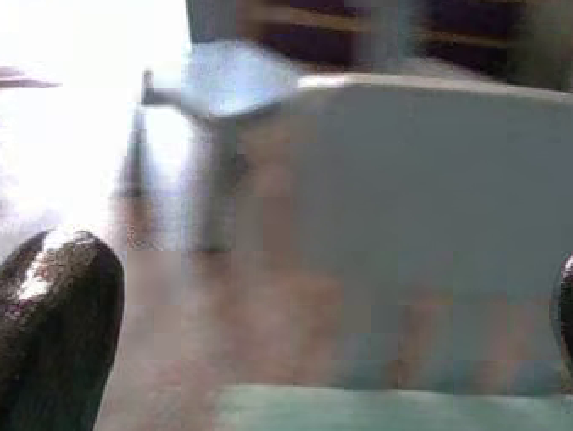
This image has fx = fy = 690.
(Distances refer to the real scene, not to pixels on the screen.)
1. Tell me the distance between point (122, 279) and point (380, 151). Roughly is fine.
416 millimeters
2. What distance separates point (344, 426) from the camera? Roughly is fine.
543 millimeters
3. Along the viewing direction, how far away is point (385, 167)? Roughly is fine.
511 millimeters
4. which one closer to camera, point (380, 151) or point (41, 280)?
point (41, 280)
